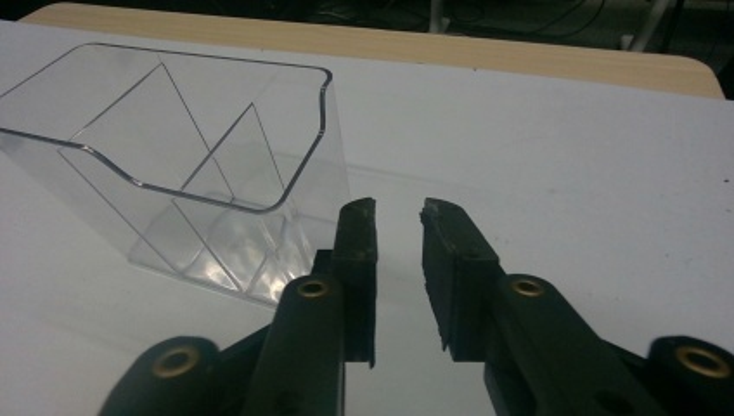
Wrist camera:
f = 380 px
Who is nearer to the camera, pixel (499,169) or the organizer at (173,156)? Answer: The organizer at (173,156).
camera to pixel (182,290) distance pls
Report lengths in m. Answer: 0.201 metres.
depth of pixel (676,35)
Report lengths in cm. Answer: 145.4 centimetres.
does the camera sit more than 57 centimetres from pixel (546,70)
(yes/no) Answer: No.
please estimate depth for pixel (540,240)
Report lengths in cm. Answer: 20.7 centimetres.
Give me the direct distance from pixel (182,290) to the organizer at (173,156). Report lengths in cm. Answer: 7.2 centimetres.
